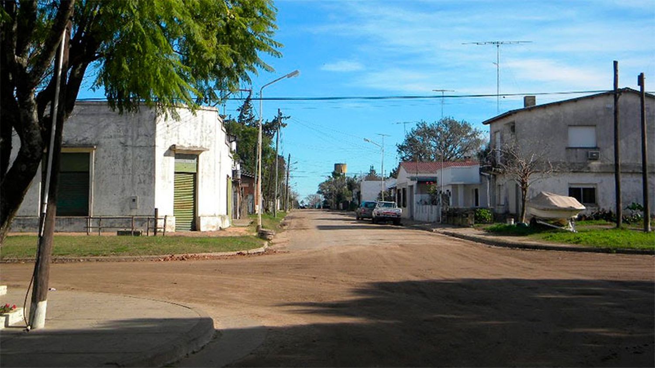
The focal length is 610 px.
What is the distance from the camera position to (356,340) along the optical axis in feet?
26.8

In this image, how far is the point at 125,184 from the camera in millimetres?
27266

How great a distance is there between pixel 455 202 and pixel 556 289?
36870 mm

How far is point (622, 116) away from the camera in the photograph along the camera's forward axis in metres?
35.6

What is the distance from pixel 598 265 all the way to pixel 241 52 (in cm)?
1210

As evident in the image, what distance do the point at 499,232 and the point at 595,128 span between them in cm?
1016

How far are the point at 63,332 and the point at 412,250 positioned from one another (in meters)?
16.2

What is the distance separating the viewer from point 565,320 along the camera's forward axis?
9352 millimetres

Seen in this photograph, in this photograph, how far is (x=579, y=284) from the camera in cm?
1336

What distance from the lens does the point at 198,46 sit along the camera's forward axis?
10.3m

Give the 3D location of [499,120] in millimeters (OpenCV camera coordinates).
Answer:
(11251, -4150, 39812)

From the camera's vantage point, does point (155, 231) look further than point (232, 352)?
Yes

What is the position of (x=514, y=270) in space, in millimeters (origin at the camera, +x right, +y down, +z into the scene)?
(4926, 2293, 16047)

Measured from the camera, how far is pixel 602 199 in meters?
35.3

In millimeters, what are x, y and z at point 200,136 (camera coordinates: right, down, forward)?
(-6142, -2294, 29516)

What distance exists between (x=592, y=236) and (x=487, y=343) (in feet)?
63.5

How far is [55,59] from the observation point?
29.6 ft

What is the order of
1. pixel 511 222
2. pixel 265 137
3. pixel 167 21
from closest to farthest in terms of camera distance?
1. pixel 167 21
2. pixel 511 222
3. pixel 265 137

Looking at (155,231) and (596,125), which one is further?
(596,125)

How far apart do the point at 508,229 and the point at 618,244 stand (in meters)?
8.48

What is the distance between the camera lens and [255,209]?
209 feet

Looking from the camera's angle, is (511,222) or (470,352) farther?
(511,222)

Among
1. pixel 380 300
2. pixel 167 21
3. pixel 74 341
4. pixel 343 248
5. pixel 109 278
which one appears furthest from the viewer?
pixel 343 248
